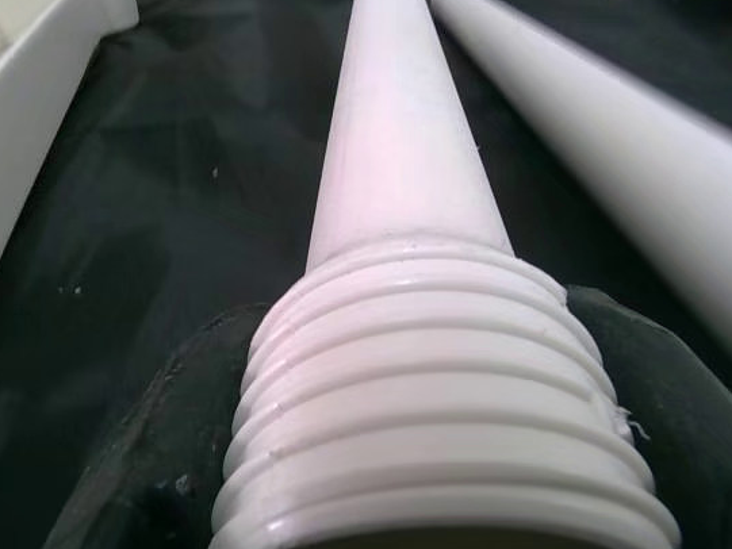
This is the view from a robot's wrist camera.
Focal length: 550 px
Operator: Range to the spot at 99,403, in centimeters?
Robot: approx. 13.1cm
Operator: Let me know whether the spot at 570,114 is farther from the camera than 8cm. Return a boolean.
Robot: true
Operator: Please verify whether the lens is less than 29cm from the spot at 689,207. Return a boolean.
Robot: true
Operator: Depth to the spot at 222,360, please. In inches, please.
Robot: approx. 2.7in
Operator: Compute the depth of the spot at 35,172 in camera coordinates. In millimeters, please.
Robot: approx. 193mm
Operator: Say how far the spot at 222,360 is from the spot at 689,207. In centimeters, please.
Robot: approx. 12.7cm
